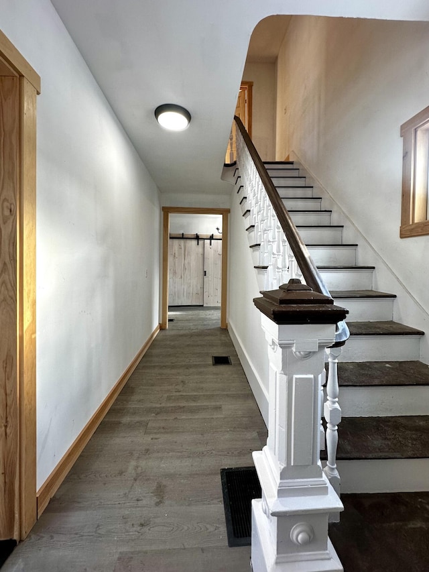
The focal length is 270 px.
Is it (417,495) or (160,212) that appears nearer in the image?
(417,495)

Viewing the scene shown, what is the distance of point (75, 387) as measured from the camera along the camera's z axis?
157 centimetres

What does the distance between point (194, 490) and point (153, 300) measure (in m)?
2.96

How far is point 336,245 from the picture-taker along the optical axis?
2.47 meters

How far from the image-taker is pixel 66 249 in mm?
1464

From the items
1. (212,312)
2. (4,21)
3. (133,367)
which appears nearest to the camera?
(4,21)

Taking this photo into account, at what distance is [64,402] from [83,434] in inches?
14.2

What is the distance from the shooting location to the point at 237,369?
115 inches

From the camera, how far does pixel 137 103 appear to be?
2014 mm

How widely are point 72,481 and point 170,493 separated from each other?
0.53 meters

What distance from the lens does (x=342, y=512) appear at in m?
1.14

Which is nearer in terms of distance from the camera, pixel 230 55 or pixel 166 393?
pixel 230 55

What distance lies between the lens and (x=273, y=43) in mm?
5023

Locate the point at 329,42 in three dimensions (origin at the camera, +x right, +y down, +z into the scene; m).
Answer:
(1.29, -2.72, 3.05)

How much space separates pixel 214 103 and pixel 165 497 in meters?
2.49

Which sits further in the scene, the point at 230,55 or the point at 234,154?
the point at 234,154

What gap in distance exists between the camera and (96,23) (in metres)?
1.37

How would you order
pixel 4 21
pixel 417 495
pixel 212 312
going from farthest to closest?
pixel 212 312 → pixel 417 495 → pixel 4 21

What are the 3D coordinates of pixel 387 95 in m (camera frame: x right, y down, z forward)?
(1.31, -1.44, 2.06)

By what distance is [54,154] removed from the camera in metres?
1.33

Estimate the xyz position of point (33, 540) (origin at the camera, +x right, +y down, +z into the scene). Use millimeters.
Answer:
(-753, 1055, 1130)

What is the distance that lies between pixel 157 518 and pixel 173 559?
0.19 meters

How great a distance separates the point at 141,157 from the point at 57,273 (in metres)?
2.17
